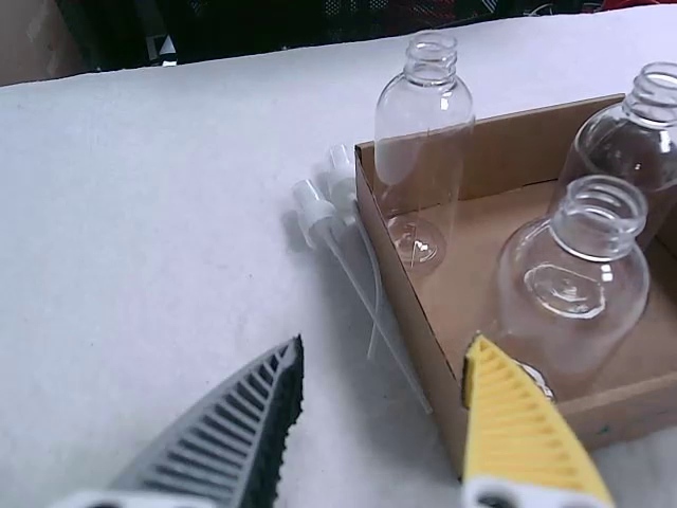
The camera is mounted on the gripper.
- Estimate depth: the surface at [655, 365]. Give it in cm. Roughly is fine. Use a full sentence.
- Relative to the camera, the surface at [655, 365] sits at a depth of 21 cm.
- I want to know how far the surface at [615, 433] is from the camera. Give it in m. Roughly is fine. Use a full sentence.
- The z-distance from the camera to the surface at [615, 433] is 0.18 m.
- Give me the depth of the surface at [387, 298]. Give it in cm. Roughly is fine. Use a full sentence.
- From the viewpoint of this photo, the surface at [387, 298] is 23 cm away.
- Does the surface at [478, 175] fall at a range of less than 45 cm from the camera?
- yes
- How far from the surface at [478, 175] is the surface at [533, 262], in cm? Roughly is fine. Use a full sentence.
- The surface at [533, 262] and the surface at [478, 175] sit about 13 cm from each other.
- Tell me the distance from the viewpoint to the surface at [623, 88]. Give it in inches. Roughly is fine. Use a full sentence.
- Measured from the camera, the surface at [623, 88] is 13 in away.
